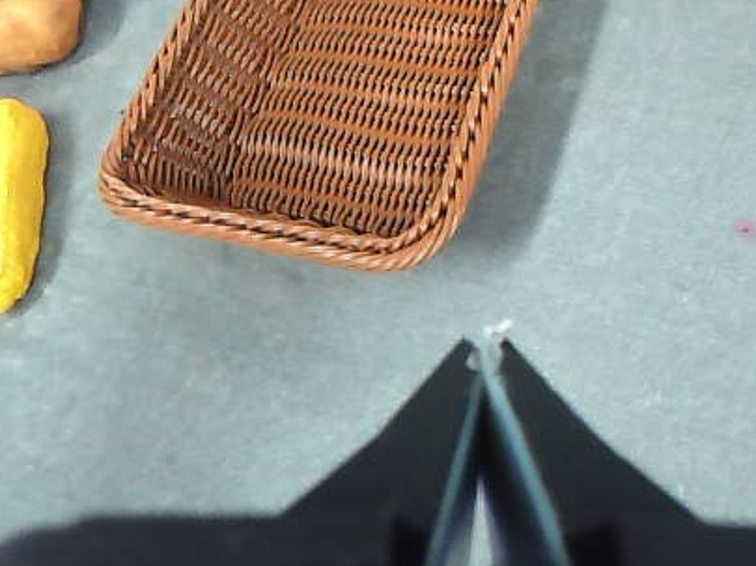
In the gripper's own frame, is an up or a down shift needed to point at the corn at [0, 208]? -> down
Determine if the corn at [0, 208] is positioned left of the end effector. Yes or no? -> yes
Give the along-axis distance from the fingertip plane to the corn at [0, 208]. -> 31cm
